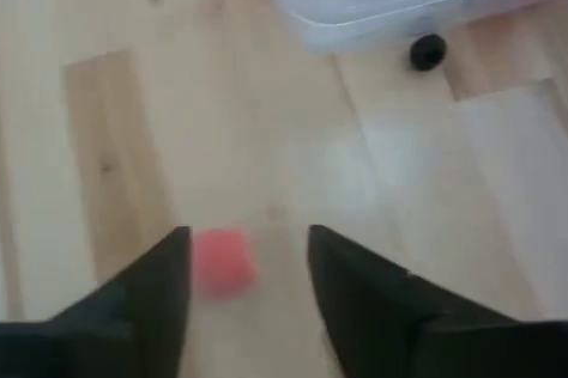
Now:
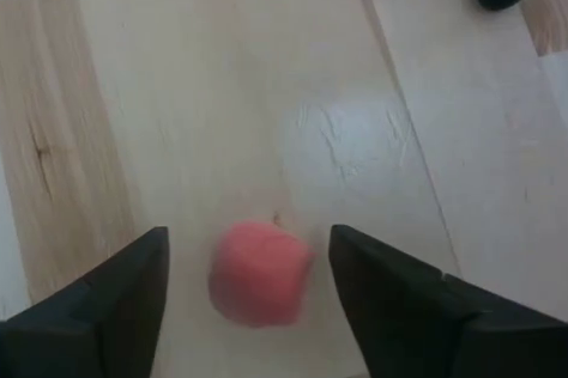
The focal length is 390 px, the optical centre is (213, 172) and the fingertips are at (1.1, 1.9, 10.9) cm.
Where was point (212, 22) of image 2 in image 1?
[227, 79]
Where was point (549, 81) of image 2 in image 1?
[464, 122]
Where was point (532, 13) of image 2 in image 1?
[453, 70]
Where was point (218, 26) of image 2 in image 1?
[232, 82]
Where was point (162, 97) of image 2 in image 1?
[192, 132]
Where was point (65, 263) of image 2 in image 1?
[117, 246]
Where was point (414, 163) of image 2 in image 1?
[372, 183]
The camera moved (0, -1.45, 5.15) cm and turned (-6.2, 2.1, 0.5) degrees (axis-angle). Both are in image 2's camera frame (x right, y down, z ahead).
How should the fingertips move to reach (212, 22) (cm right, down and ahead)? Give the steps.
Same point in image 1: (227, 79)
Lens distortion: small
Corrected for the turn = (227, 79) rotated by (6.2, -2.1, -0.5) degrees = (212, 33)
Parallax in y = 33 - 22 = 11 px
Pixels from centre = 33 - 172 = -139 px
Depth = (focal length · move down - pixels from centre · move ahead) / parallax = (390 · (-1.45) - (-139) · 5.15) / 11 = (-565.5 - (-715.85)) / 11 = 150.35 / 11 = 13.7 cm
Right of the camera = (x - centre x) · depth / focal length = (212 - 213) · 13.7 / 390 = 0.0 cm
Down from the camera = (y - centre y) · depth / focal length = (22 - 172) · 13.7 / 390 = -5.3 cm
From the fingertips = (right, down, depth) - fingertips = (0.0, -5.3, 13.7) - (1.1, 1.9, 10.9) = (-1.1, -7.2, 2.8) cm
Between the fingers? no
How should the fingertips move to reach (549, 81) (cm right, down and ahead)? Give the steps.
Same point in image 1: (464, 122)
Lens distortion: small
Corrected for the turn = (464, 122) rotated by (6.2, -2.1, -0.5) degrees = (448, 78)
Parallax in x = 448 - 549 = -101 px
Pixels from centre = 448 - 213 = 235 px
Depth = (focal length · move right - pixels from centre · move ahead) / parallax = (390 · 0 - 235 · 5.15) / (-101) = (0 - 1210.25) / (-101) = -1210.25 / (-101) = 12.0 cm
Right of the camera ≈ 10.5 cm
Down from the camera ≈ -2.8 cm
From the fingertips = (right, down, depth) - fingertips = (10.5, -2.8, 12.0) - (1.1, 1.9, 10.9) = (9.4, -4.7, 1.1) cm
Between the fingers? no
